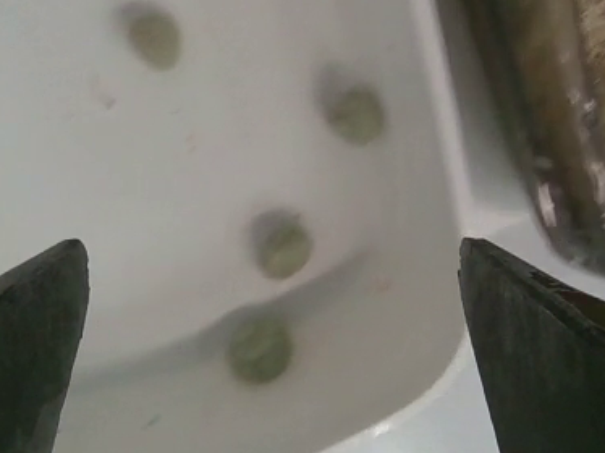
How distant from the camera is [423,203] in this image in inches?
12.06

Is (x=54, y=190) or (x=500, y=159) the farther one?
(x=500, y=159)

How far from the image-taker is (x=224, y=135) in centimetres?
32.2

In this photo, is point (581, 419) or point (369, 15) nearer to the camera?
point (581, 419)

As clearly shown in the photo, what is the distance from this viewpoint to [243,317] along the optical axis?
360 mm

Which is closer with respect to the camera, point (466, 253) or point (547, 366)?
point (547, 366)

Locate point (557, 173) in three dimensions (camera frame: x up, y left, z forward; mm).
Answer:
(25, -118, 293)

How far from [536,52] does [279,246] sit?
15.4 centimetres

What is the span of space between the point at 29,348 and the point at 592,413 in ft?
0.31

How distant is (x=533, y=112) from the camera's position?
0.28 metres

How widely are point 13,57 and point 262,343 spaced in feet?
0.63

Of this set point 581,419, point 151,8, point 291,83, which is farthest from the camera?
point 291,83

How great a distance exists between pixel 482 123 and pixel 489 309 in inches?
9.41

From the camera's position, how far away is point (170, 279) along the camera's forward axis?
0.34 m

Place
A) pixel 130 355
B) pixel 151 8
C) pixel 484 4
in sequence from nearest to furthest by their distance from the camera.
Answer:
pixel 484 4 → pixel 151 8 → pixel 130 355

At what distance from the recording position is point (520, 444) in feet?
0.39

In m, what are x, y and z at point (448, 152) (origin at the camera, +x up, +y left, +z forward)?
(0.031, -0.062, 0.266)

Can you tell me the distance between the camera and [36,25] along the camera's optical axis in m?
0.29

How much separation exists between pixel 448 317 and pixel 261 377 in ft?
0.35

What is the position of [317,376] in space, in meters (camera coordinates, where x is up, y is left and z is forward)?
(-0.079, -0.008, 0.344)

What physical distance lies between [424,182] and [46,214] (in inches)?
7.48

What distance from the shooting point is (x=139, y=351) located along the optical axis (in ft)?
1.16

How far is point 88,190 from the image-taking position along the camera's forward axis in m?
0.32
